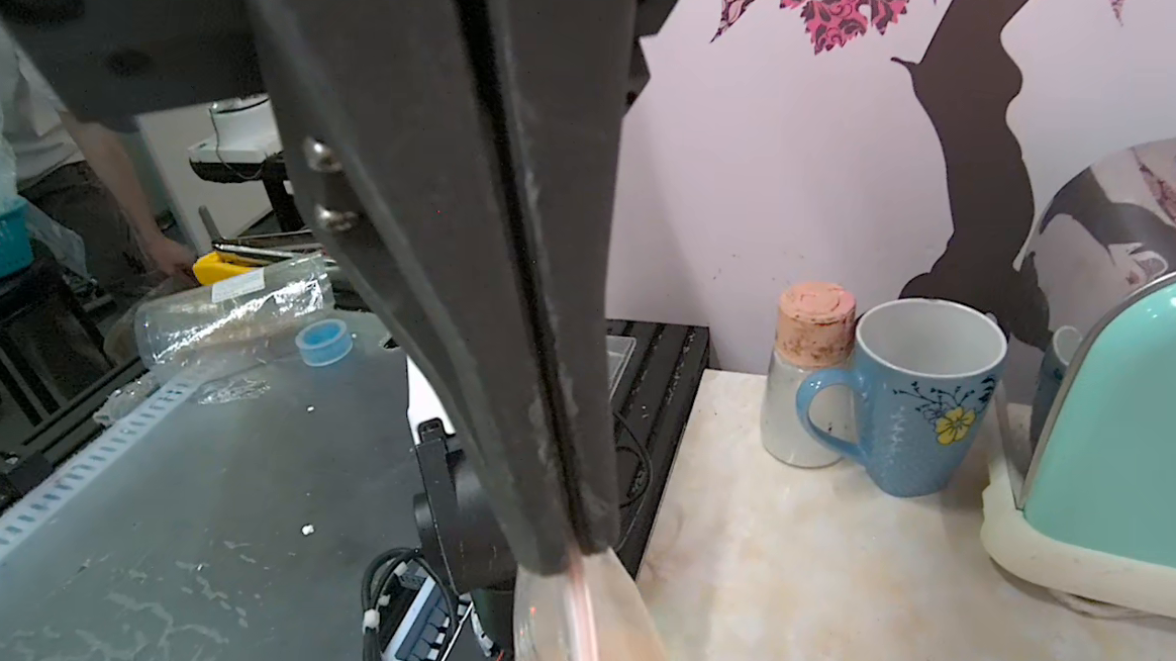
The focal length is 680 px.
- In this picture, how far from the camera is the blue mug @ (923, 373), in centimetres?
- Approximately 38.4 centimetres
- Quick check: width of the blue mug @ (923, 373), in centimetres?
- Approximately 8.4 centimetres
